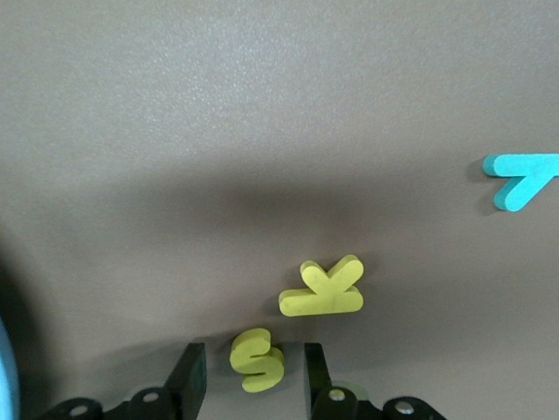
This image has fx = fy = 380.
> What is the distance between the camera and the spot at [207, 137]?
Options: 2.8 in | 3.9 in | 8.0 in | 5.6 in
5.6 in
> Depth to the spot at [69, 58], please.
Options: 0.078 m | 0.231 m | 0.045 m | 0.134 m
0.134 m
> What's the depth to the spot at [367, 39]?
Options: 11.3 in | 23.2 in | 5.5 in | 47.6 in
5.5 in
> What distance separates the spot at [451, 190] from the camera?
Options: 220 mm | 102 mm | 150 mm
150 mm
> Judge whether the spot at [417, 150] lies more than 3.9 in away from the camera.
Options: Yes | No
Yes
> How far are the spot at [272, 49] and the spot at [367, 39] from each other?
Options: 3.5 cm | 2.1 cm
3.5 cm
